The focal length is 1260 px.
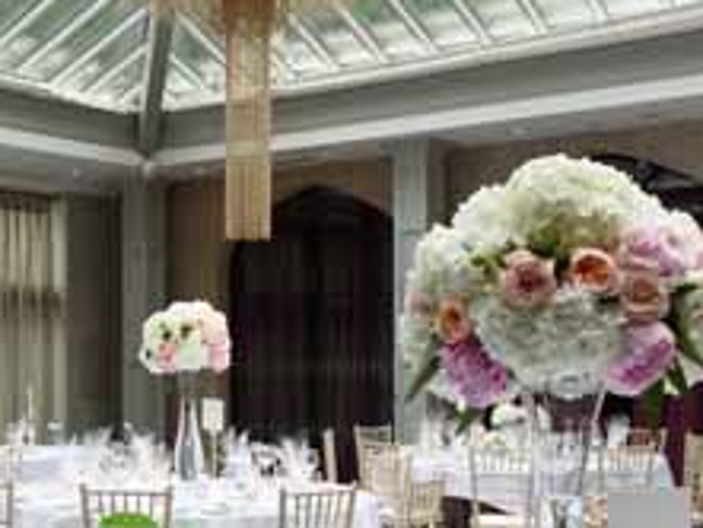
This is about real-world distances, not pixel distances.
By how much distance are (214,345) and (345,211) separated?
8887 millimetres

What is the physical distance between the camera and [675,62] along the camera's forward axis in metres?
11.0

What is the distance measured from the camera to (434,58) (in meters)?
11.8

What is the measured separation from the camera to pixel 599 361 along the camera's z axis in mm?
2166

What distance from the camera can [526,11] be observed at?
11082 millimetres

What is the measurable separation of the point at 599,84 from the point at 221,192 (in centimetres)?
471

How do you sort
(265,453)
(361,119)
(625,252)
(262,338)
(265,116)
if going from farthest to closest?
(262,338) > (361,119) > (265,453) > (265,116) > (625,252)

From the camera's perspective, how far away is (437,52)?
38.8ft

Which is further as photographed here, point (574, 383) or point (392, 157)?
point (392, 157)

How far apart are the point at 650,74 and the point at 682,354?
9.11 metres

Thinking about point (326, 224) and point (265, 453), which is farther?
point (326, 224)

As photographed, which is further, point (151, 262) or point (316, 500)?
point (151, 262)

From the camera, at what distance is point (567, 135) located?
41.7 ft

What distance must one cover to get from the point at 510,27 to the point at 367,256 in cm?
499

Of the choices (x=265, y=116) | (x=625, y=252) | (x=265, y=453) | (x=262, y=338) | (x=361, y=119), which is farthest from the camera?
(x=262, y=338)

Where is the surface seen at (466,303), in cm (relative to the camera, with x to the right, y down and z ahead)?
(19, 7, 226)

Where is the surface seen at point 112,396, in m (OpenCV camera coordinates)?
(-2.87, 1.58, 14.89)

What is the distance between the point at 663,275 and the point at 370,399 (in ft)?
44.0

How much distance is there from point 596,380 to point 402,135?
33.5ft

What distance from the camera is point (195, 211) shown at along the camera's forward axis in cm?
1455

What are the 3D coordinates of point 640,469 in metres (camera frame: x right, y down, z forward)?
(2.00, 1.46, 9.22)

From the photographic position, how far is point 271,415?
1539 centimetres

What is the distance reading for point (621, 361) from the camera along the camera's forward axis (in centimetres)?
220
